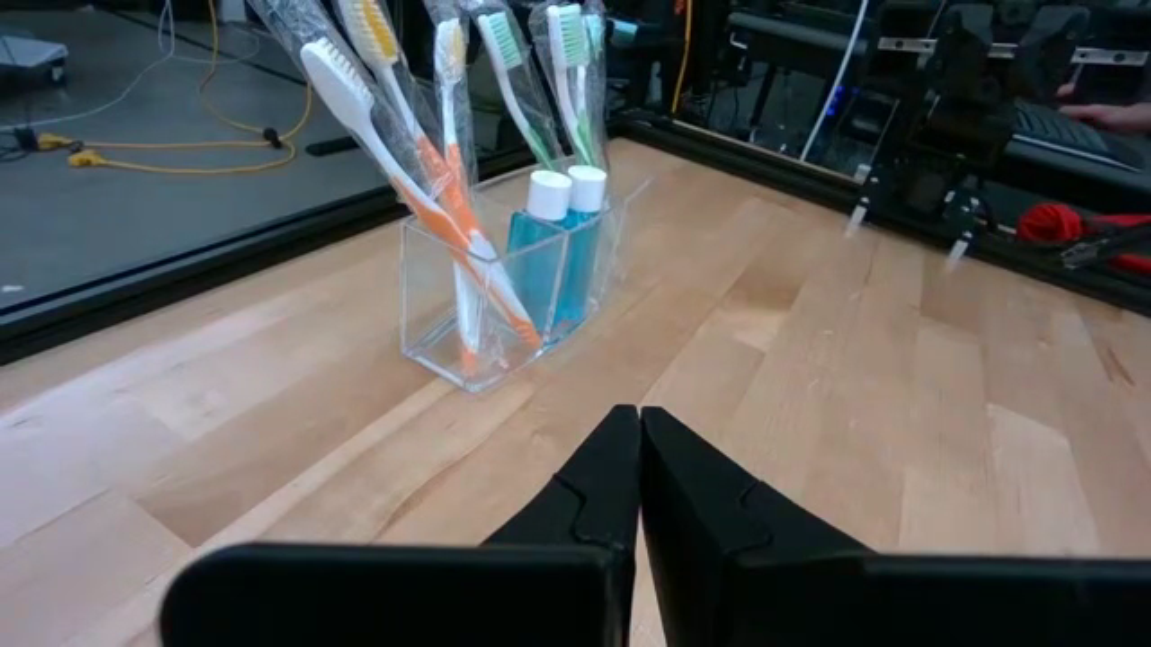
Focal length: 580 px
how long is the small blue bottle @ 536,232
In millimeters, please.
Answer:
About 79 mm.
